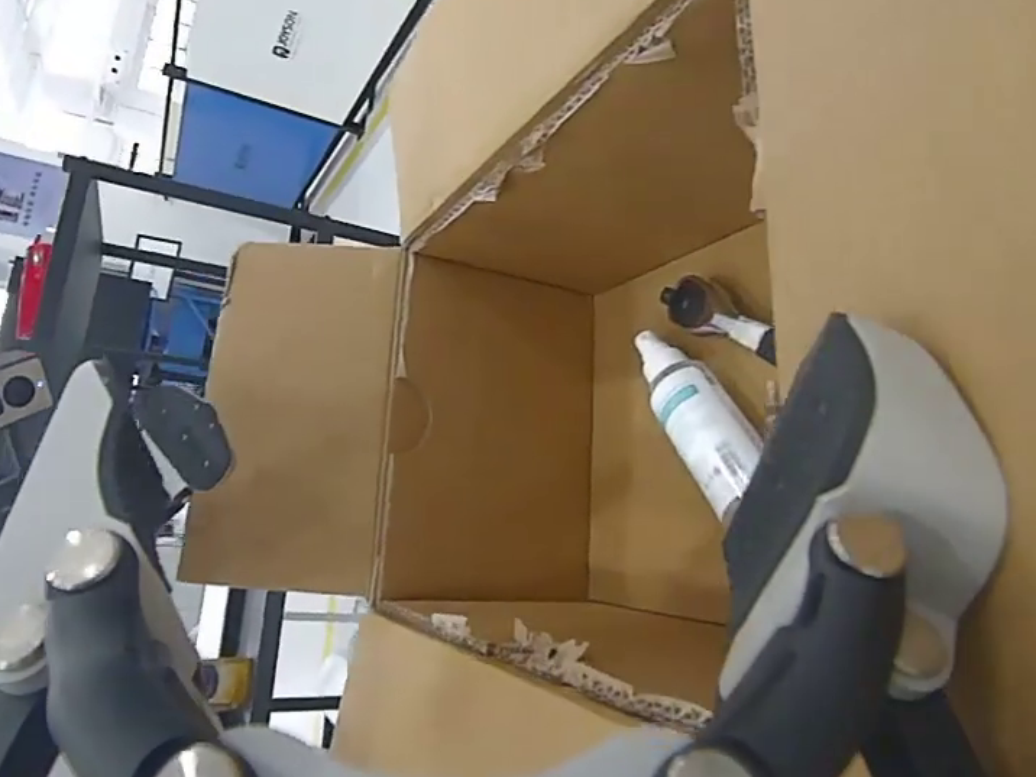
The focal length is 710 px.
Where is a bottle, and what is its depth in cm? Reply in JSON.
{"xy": [703, 413], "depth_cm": 37.3}
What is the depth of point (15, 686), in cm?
7.4
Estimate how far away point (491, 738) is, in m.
0.25
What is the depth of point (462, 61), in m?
0.40
